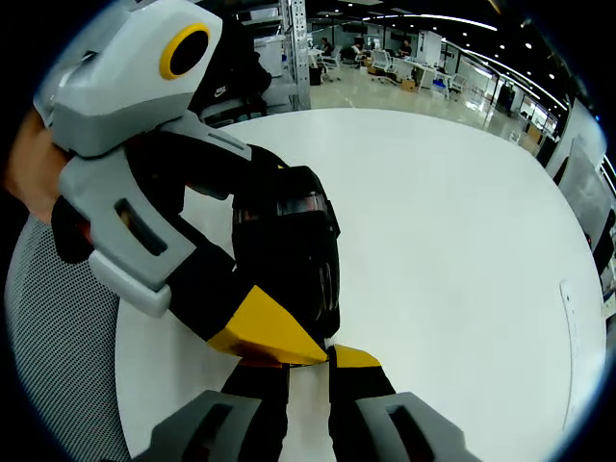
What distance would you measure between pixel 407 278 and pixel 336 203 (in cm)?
10.0

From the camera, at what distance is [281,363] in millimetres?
82

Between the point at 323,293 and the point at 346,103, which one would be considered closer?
the point at 323,293

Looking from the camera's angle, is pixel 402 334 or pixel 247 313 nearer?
pixel 247 313

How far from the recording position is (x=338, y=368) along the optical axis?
77 mm

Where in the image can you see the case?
(294, 245)

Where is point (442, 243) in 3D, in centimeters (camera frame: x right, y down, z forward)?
(12.3, -0.2, 16.2)

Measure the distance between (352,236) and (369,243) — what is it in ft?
0.05

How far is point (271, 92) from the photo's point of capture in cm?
75.5

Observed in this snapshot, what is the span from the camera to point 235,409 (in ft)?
0.16

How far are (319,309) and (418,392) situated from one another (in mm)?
105

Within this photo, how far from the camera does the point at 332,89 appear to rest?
2.59m

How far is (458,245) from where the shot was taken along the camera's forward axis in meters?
0.16

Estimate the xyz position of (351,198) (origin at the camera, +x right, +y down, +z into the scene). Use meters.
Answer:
(0.042, -0.047, 0.201)

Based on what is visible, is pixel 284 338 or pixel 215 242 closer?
pixel 284 338

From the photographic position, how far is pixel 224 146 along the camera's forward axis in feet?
0.38

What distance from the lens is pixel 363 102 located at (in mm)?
2256

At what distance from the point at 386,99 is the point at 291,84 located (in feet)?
8.14
